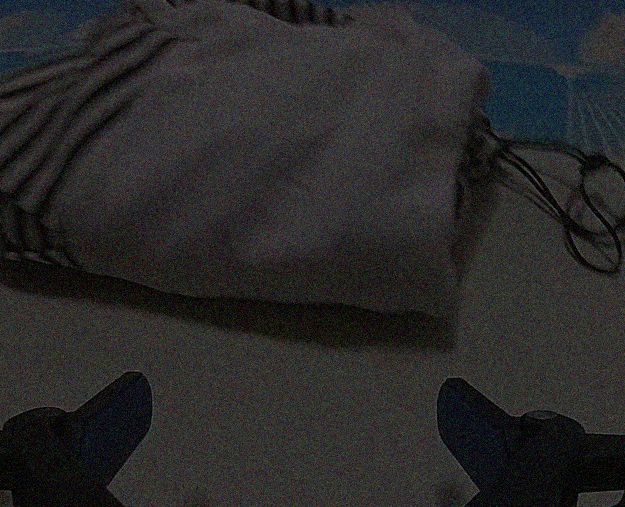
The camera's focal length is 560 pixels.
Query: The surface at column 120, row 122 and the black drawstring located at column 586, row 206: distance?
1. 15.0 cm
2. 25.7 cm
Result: 2.
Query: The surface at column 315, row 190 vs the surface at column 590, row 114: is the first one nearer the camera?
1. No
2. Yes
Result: 2.
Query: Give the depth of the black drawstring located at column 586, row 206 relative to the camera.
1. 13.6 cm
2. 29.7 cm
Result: 2.
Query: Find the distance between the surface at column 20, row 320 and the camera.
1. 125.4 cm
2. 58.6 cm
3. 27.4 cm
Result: 3.
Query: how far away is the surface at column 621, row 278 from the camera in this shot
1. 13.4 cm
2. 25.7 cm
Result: 2.
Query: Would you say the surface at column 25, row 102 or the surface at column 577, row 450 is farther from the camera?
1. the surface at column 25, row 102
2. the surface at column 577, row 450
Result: 1.
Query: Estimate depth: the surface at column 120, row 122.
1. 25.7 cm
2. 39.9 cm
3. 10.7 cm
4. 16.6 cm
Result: 1.
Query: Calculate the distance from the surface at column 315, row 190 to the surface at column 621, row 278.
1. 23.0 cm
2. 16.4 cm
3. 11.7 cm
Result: 2.
